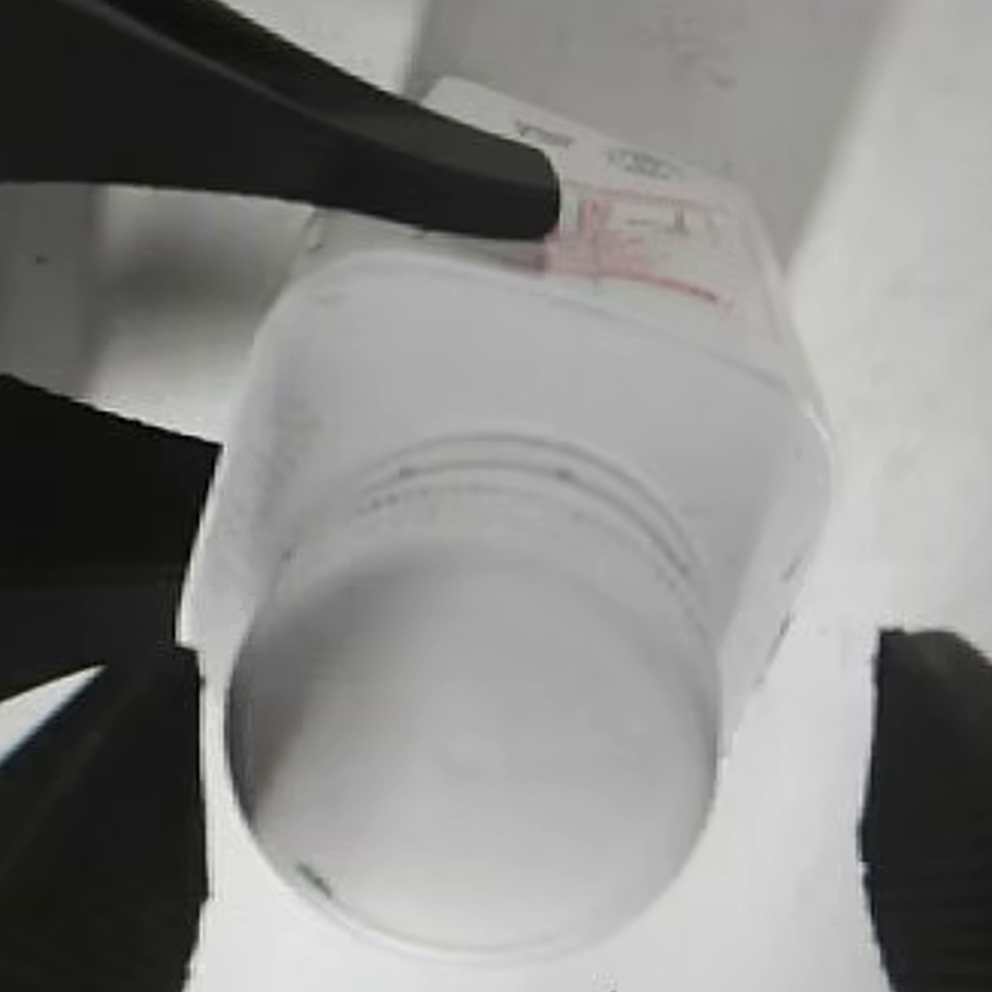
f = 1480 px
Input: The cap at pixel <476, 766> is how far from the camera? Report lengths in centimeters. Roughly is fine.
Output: 12 centimeters
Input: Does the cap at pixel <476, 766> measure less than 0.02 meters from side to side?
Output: no
